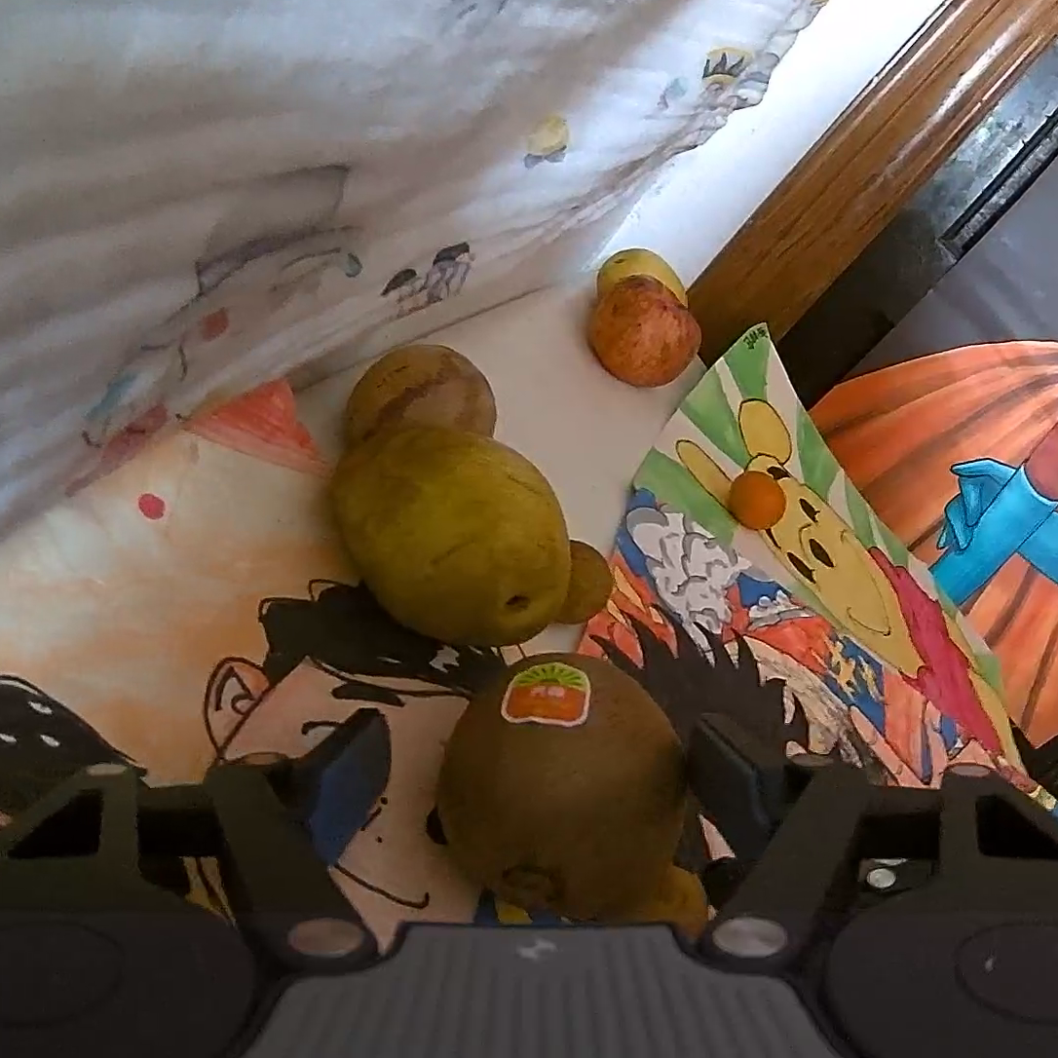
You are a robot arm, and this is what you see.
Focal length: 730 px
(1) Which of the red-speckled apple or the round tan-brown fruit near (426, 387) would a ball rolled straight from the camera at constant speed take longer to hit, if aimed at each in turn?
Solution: The red-speckled apple
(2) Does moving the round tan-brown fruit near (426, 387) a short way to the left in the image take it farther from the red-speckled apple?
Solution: Yes
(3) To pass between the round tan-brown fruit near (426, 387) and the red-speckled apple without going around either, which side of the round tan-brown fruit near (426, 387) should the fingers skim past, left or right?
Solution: Right
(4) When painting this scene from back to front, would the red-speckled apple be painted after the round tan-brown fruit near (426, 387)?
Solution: No
